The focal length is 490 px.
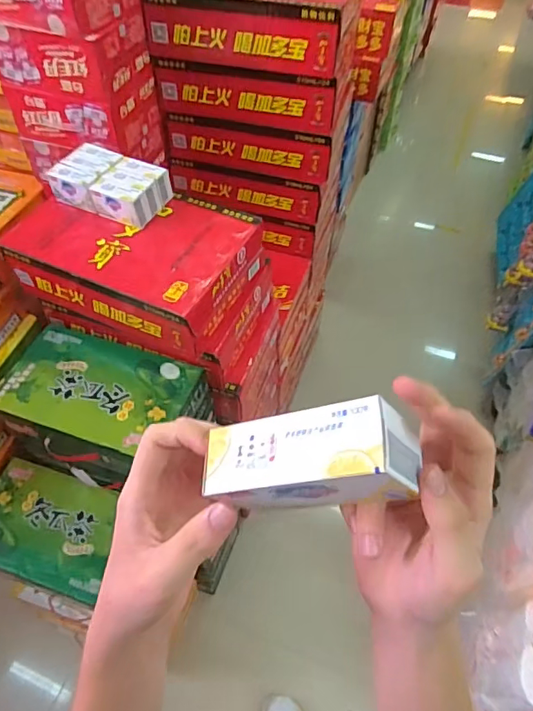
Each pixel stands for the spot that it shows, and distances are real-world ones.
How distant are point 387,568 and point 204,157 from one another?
114.9cm

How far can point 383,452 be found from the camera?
0.692 ft

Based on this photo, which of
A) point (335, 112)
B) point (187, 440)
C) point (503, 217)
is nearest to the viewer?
point (187, 440)

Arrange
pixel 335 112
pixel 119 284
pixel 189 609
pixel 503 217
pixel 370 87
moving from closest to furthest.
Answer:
pixel 119 284, pixel 335 112, pixel 189 609, pixel 370 87, pixel 503 217

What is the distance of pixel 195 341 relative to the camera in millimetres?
838

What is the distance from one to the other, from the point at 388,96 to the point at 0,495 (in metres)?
2.347

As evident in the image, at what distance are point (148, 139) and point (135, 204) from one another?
38.8 cm

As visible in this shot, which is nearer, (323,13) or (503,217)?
(323,13)

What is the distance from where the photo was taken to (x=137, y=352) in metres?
0.945

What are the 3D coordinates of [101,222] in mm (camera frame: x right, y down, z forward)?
(-310, -250, 922)

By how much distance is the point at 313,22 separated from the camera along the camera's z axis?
92.5 centimetres

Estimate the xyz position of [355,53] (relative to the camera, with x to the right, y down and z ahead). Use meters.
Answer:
(0.258, -0.872, 1.441)

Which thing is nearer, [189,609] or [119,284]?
[119,284]

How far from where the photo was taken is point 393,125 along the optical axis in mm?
2641

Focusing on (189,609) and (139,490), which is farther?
(189,609)

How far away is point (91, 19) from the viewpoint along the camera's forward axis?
0.915 metres

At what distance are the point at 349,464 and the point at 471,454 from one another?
0.260ft

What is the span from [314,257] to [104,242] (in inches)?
26.61

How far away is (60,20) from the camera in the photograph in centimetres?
89.9

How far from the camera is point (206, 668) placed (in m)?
1.252

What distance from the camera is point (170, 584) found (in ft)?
0.835

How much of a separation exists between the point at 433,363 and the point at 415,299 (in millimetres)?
448

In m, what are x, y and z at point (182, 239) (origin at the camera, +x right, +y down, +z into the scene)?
(-0.151, -0.209, 0.887)
